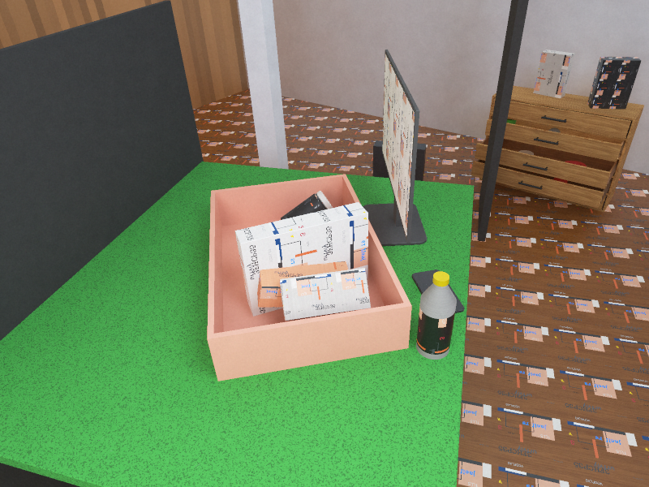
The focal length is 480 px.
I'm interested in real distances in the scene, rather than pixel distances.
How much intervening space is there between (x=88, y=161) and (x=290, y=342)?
77.8cm

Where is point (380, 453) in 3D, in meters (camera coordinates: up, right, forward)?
(-0.360, 0.097, 0.817)

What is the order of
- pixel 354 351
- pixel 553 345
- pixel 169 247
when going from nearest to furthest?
pixel 354 351
pixel 169 247
pixel 553 345

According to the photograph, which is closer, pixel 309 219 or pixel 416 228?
pixel 309 219

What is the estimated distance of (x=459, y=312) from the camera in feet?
3.577

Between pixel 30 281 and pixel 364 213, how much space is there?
2.670 ft

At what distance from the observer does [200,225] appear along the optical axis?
4.765 feet

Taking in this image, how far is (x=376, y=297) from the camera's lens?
3.746 ft

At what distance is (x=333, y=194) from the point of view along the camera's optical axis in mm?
1446

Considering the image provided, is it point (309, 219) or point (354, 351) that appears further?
point (309, 219)

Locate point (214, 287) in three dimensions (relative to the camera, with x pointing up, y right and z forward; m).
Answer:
(-0.095, -0.236, 1.019)

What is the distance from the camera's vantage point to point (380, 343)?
98.5 centimetres

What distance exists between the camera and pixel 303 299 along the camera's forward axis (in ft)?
3.263

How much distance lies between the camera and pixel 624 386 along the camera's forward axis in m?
1.656

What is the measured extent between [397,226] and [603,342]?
1.061 m

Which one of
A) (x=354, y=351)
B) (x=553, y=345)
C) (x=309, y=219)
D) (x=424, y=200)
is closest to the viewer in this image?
(x=354, y=351)

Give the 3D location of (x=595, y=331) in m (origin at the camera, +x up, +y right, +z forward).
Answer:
(-0.347, 1.066, 1.874)

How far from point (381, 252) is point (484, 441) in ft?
2.718

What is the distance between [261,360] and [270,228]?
27.9cm

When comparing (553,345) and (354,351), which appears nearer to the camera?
(354,351)

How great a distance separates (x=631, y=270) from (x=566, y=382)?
819 millimetres

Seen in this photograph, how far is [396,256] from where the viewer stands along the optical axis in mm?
1280

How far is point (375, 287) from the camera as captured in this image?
117.1cm
